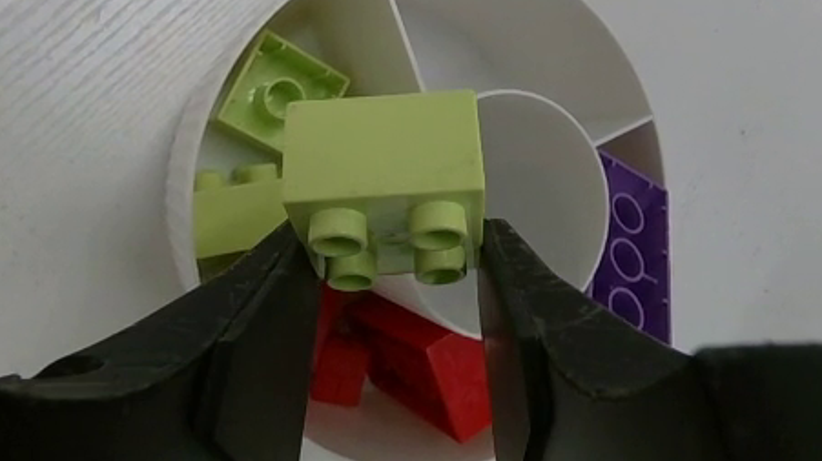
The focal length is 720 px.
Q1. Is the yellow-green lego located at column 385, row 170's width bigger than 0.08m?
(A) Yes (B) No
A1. (B)

